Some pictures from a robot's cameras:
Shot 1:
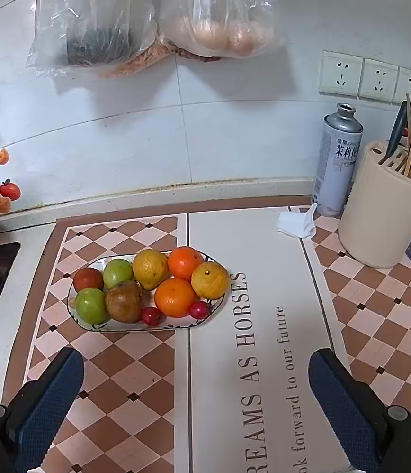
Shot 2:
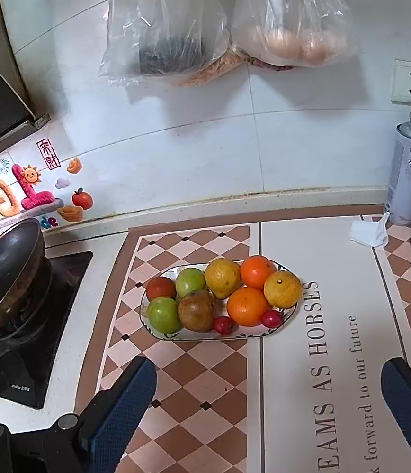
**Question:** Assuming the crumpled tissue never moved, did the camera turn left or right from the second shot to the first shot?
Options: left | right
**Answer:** right

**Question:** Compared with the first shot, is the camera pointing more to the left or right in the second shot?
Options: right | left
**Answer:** left

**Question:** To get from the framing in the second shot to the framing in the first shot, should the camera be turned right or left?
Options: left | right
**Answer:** right

